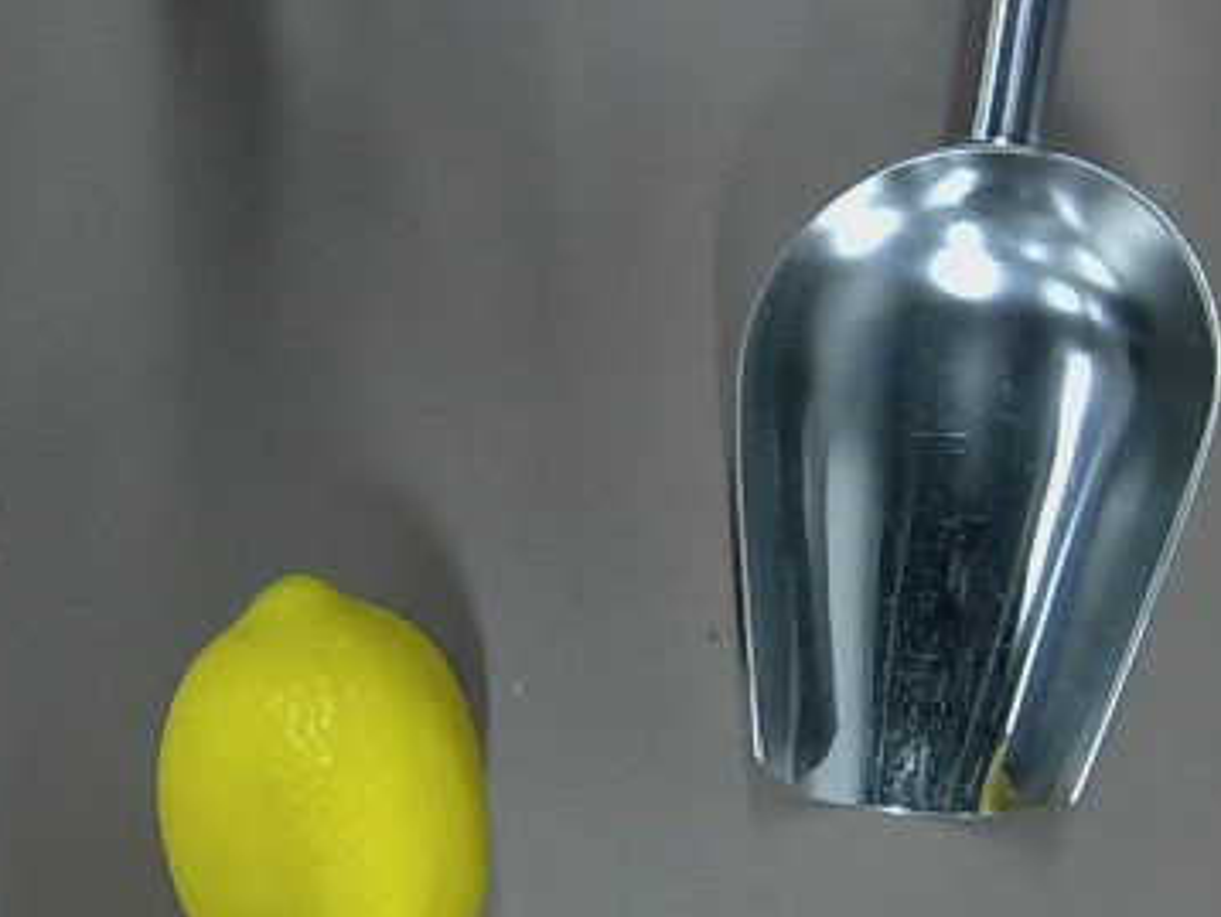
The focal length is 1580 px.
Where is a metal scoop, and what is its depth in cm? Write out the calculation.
Location: (983, 349)
Opposite edges: (842, 197), (1214, 321)
Size in the image = √((1214 − 842)² + (321 − 197)²) = 392 px
True size ≈ 7.8 cm
Distance = focal length × true size / size in the image = 1580 × 7.8 / 392 = 31.4 cm
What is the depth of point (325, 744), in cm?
29.7
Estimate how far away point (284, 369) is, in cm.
35.8
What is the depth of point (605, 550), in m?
0.36
